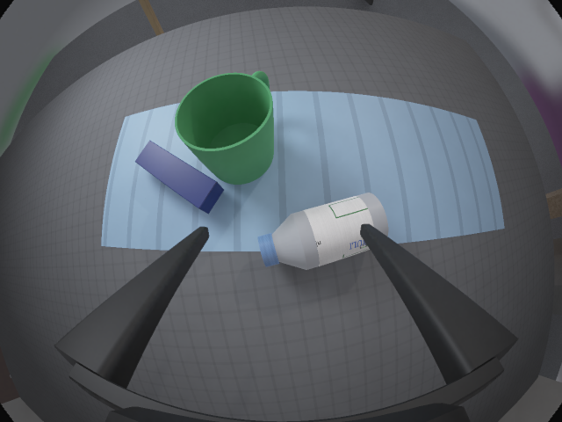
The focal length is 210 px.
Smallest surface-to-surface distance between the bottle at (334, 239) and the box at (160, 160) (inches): 2.6 inches
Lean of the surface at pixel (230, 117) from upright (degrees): 3°
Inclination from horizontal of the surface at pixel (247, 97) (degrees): 89°
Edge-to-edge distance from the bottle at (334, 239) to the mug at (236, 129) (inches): 2.3 inches
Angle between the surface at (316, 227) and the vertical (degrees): 76°
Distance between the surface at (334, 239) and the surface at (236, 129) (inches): 6.9 inches
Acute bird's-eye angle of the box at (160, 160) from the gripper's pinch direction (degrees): 32°
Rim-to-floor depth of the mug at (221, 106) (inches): 3.2 inches
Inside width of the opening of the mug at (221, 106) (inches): 3.3 inches
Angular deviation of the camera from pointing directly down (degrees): 11°
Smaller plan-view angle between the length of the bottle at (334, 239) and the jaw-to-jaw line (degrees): 14°
